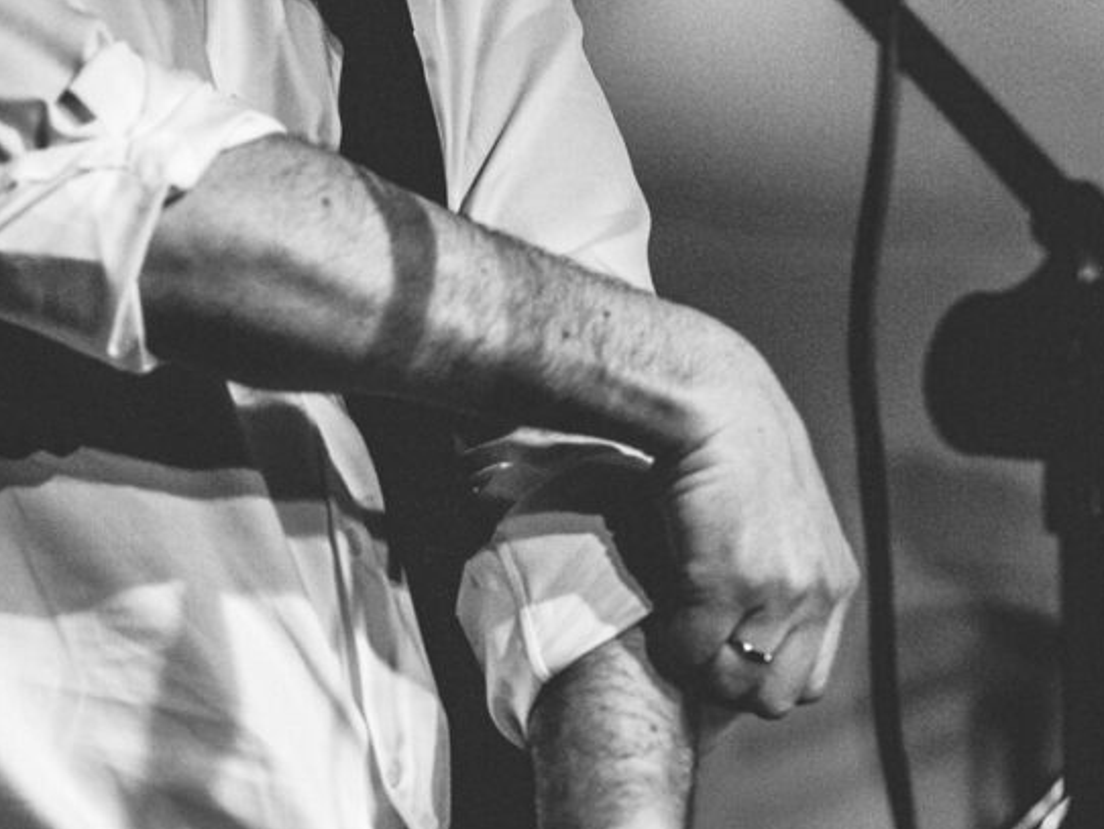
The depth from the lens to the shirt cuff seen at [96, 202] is 3.8 feet.
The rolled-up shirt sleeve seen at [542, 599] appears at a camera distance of 4.5 feet.
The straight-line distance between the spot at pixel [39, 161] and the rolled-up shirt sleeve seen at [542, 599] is 1.1 feet.
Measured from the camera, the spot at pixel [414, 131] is 4.9 feet away.
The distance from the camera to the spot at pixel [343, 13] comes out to 4.8 feet.
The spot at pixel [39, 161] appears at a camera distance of 3.8 feet.
